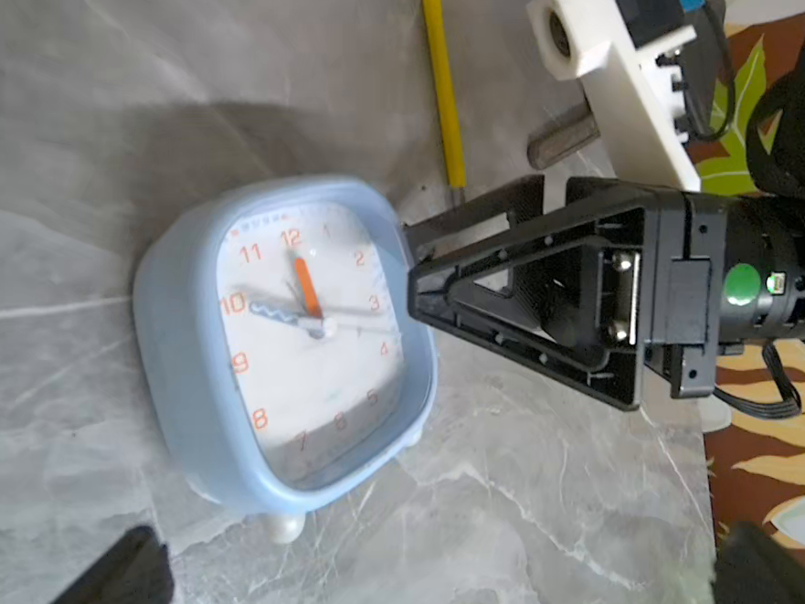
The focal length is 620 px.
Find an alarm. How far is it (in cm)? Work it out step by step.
Pixel: (296, 337)
Endpoints: (246, 187), (325, 506)
Apparent size = √((325 - 246)² + (506 - 187)²) = 329 px
Actual size ≈ 9.1 cm
Depth = focal length · actual size / apparent size = 620 · 9.1 / 329 = 17.1 cm
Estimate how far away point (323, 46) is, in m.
0.261
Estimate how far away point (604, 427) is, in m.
0.447
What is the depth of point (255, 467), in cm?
16.5
